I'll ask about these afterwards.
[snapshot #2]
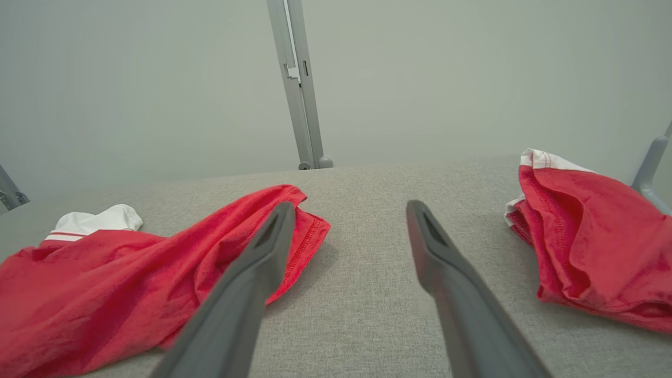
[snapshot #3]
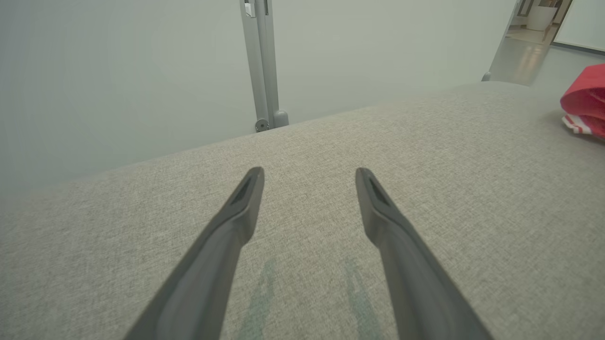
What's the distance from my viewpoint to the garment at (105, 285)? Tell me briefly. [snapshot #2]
Maybe 230 mm.
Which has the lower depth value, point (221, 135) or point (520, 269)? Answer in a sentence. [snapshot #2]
Point (520, 269) is closest.
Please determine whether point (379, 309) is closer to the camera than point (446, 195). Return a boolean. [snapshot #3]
True
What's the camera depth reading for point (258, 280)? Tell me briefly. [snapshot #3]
About 131 mm from the camera.
